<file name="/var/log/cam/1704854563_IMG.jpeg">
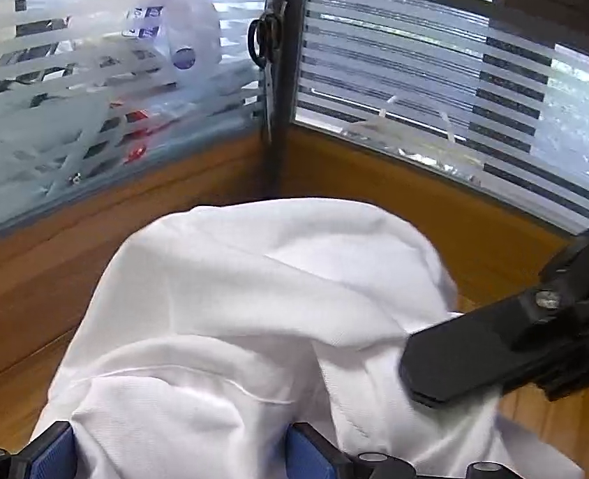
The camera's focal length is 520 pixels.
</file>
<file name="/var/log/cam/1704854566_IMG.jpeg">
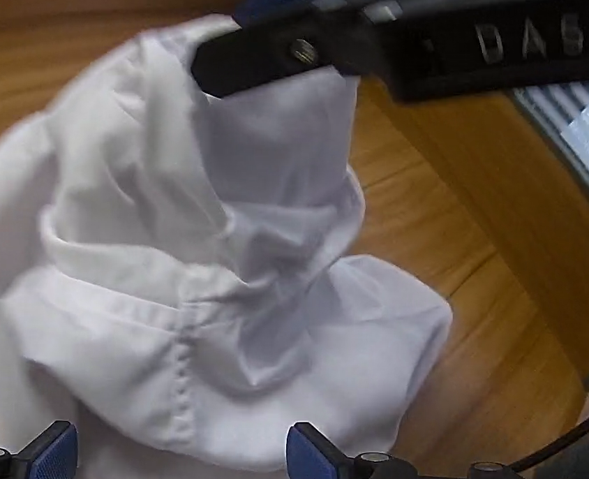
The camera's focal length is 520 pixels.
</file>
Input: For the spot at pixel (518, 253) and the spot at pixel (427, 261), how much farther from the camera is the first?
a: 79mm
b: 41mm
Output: a
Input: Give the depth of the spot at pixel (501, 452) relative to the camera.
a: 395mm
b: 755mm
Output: a
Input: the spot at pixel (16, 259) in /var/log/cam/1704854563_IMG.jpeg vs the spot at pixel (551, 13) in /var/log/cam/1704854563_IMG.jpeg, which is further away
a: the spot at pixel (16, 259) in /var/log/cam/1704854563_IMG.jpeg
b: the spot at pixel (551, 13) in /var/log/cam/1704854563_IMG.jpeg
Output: b
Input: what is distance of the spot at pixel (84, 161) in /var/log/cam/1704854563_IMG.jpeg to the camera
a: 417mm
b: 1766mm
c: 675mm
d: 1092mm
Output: a
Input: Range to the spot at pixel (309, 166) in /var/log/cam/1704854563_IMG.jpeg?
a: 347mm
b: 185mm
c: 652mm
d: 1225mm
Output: c
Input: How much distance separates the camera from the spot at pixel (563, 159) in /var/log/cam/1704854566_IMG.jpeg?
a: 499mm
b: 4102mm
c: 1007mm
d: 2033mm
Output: a
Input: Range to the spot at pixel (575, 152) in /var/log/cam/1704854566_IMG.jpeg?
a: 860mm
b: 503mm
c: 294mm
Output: b
